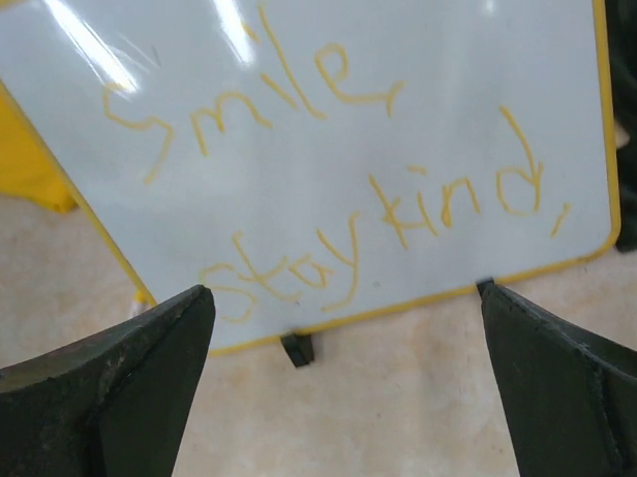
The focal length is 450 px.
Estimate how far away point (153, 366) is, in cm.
10.3
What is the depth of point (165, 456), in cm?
11.1
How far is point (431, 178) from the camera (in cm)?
29.0
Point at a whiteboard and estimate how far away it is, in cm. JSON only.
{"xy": [328, 141], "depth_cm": 27.9}
